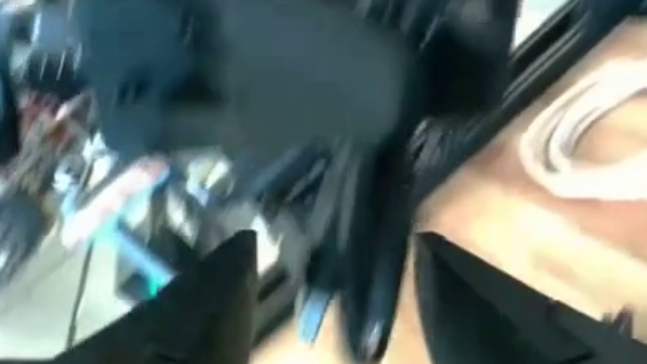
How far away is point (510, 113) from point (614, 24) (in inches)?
5.72

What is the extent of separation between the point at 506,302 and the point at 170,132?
0.252ft

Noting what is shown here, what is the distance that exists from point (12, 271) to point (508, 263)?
14.661ft

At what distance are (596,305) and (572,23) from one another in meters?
0.357

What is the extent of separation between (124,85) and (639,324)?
0.323 metres

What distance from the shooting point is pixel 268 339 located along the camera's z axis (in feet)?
1.738

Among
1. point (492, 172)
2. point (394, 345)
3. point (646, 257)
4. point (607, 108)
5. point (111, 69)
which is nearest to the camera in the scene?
point (111, 69)

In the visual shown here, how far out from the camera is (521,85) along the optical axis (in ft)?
1.802

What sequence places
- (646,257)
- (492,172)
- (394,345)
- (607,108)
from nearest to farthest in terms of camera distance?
(646,257) < (394,345) < (607,108) < (492,172)

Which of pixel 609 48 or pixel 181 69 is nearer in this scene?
pixel 181 69

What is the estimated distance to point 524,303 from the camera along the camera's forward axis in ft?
0.241

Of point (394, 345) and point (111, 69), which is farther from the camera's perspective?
point (394, 345)

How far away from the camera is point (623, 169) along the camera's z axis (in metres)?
0.390

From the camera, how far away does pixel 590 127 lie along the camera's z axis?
46.2 centimetres

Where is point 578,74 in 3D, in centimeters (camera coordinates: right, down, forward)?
(25.8, -10.9, 53.0)

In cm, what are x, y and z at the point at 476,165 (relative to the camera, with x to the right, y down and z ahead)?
(15.3, -1.6, 52.7)

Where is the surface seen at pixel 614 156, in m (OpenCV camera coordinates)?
(0.231, -0.021, 0.420)

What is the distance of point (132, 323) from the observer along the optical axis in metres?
0.067

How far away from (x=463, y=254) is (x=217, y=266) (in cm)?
4.3

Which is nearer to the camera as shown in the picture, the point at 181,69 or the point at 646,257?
the point at 181,69

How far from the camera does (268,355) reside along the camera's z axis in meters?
0.510

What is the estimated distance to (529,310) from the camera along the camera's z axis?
0.235 ft

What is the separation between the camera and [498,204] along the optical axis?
1.521ft
